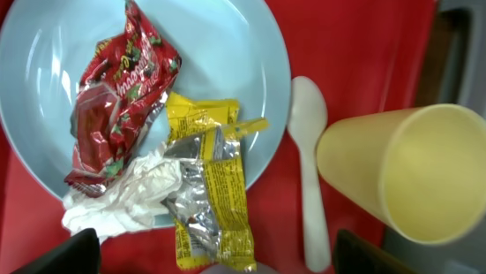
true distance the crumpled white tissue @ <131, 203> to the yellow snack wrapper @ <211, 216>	5.0 cm
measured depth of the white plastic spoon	21.5 cm
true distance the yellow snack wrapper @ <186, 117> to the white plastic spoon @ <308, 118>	9.2 cm
